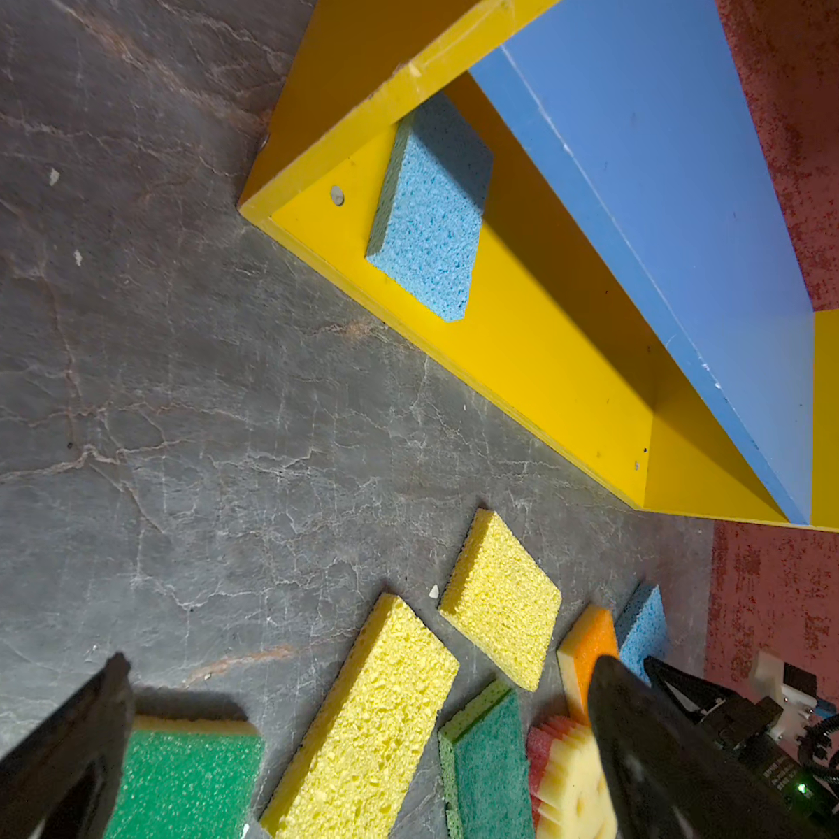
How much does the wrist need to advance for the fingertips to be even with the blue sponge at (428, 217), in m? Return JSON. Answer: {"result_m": 0.242}
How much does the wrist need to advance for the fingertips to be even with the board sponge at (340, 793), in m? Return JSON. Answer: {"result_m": 0.074}
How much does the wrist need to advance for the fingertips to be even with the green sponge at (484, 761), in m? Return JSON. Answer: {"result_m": 0.122}
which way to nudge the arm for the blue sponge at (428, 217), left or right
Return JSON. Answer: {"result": "right"}
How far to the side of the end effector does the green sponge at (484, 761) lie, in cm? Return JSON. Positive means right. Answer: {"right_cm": 8.5}
